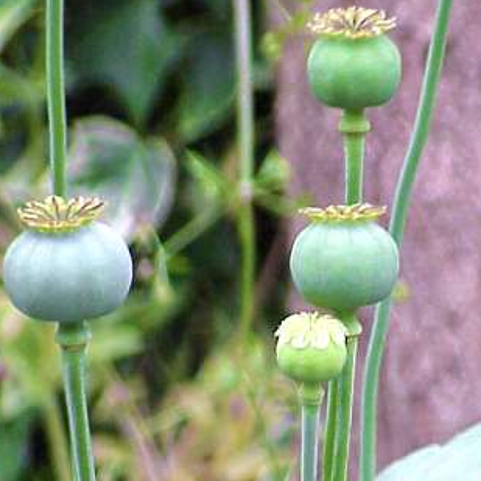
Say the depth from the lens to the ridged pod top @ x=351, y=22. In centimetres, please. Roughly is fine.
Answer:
72 cm
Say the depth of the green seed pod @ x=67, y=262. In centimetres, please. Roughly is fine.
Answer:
64 cm
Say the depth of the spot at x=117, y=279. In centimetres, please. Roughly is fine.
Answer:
65 cm
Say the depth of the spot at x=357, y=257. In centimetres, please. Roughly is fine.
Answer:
67 cm
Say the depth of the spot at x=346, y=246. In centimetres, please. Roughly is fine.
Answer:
67 cm
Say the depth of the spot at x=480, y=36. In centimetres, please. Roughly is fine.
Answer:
117 cm
